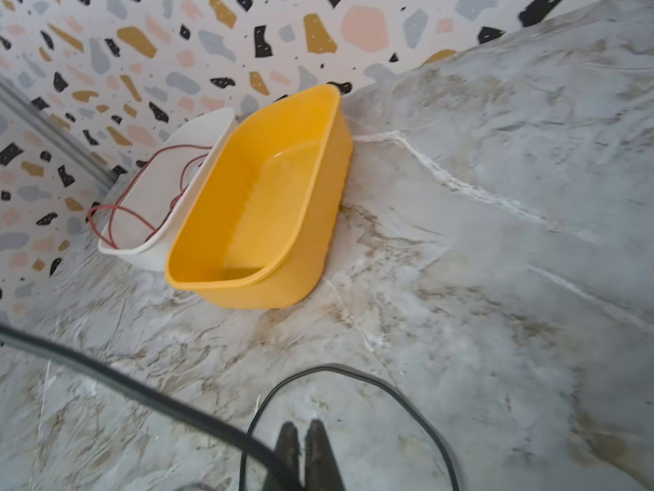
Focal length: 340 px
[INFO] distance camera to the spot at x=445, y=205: 0.294 meters.
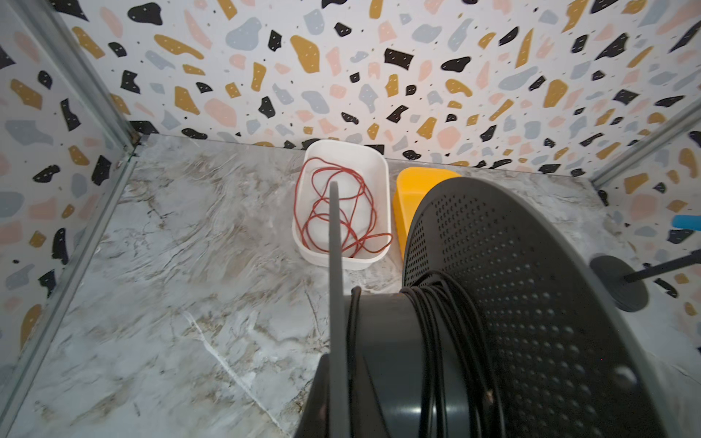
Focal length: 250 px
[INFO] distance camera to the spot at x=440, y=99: 0.500 meters.
